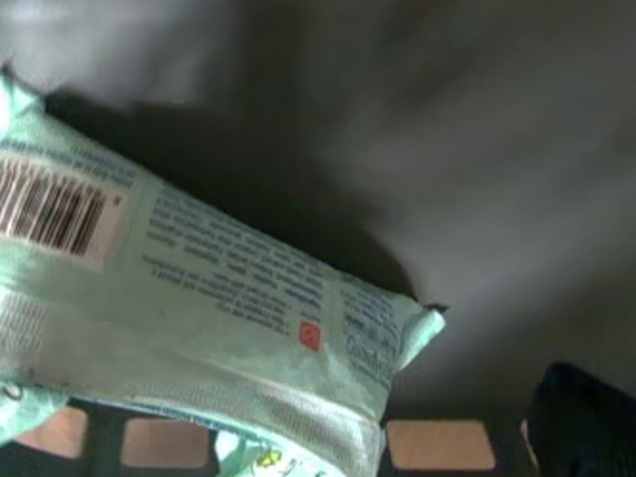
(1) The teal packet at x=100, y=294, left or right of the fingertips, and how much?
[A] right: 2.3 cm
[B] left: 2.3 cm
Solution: B
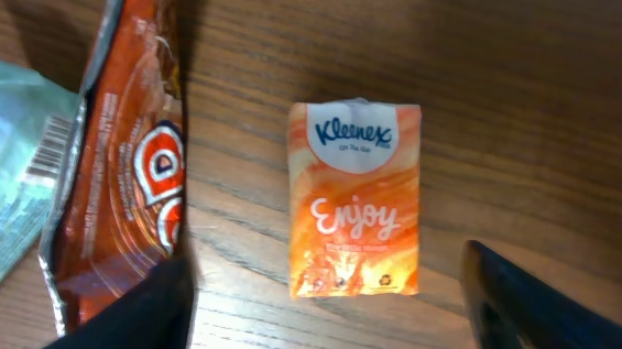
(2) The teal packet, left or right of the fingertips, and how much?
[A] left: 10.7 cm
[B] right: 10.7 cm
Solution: A
